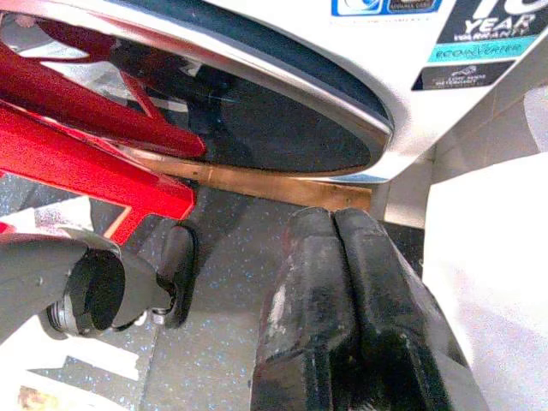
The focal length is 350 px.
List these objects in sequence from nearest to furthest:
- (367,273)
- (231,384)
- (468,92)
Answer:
(367,273) → (468,92) → (231,384)

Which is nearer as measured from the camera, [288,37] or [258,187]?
[288,37]

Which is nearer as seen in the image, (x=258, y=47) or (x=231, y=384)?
(x=258, y=47)

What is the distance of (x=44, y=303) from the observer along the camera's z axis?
0.945ft

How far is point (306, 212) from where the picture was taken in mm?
91

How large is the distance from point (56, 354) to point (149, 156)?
0.45 m

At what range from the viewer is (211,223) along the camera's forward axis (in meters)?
0.68

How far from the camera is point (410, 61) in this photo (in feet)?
0.64

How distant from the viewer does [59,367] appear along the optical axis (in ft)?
2.28

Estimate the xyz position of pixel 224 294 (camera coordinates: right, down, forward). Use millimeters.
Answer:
(-94, 174, 650)

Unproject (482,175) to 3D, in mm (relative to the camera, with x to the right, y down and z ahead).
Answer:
(156, -21, 258)

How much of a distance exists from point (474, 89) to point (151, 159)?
59.9 cm

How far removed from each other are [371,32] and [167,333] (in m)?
0.64

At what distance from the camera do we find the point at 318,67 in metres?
0.19

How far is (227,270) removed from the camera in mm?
657

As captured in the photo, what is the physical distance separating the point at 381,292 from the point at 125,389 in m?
0.77

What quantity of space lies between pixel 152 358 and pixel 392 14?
27.40 inches

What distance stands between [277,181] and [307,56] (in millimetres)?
518

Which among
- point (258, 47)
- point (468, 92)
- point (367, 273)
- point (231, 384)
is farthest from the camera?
point (231, 384)

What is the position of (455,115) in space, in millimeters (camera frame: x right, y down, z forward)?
(138, -67, 263)

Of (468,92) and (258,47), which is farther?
(468,92)

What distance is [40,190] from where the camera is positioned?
2.482 ft

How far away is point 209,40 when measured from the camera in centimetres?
16.8
